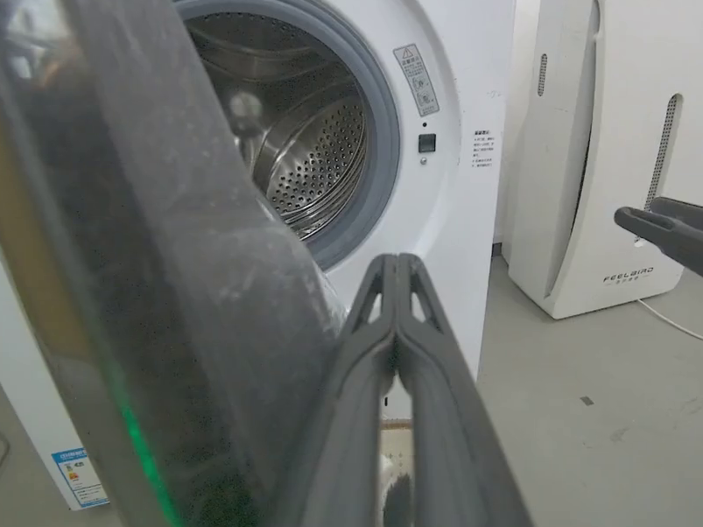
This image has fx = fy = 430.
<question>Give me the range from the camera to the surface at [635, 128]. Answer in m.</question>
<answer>~0.715 meters</answer>
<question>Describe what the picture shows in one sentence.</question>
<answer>A gray gripper points toward a white front-loading washing machine with its drum exposed, while another white appliance stands on the gray floor to the right.</answer>
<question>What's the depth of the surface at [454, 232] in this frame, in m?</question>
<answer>~0.550 meters</answer>
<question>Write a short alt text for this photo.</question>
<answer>Gripper near an open front-loading machine</answer>
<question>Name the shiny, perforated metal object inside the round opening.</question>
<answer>A washing machine drum</answer>
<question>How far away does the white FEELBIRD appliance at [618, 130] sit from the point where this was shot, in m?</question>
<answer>~0.712 meters</answer>
